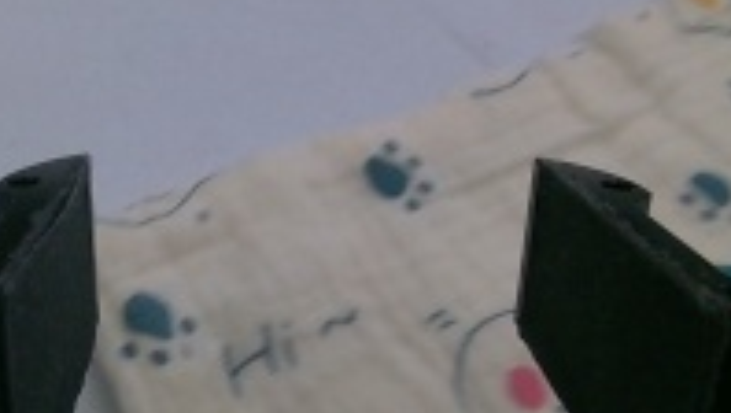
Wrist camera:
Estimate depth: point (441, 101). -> About 20.8cm.
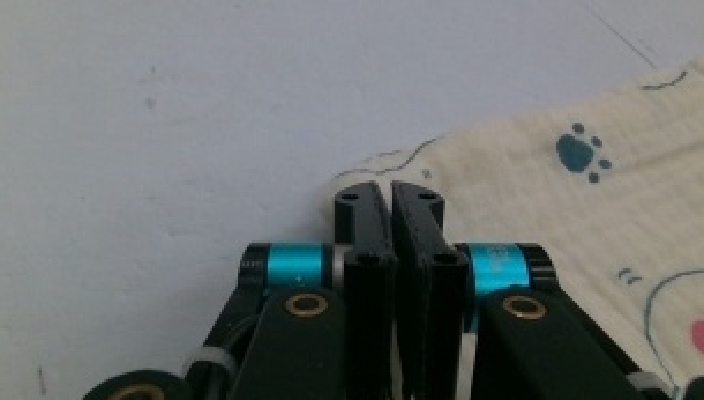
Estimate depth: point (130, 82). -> About 13.6cm.
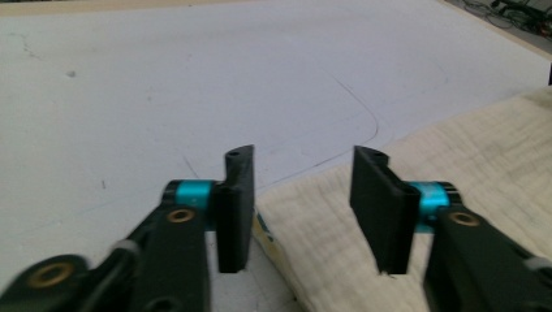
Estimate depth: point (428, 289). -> About 7.0cm.
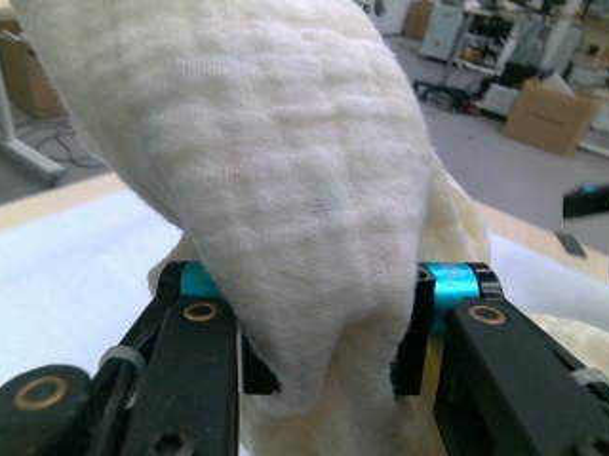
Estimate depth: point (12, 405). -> About 5.1cm.
